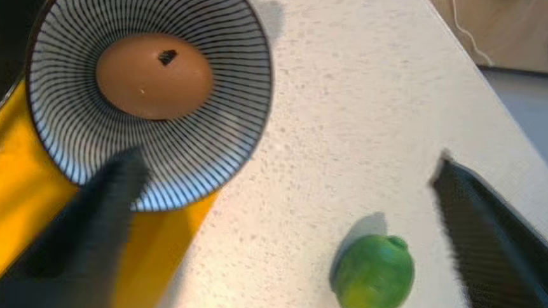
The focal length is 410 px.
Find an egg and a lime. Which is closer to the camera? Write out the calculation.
Egg: pixel (154, 71), depth ≈ 19.3 cm
Lime: pixel (372, 281), depth ≈ 34.7 cm
Depths: 19.3 < 34.7
Closer: egg
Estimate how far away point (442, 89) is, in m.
0.381
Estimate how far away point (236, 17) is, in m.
0.194
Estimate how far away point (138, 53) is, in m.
0.189
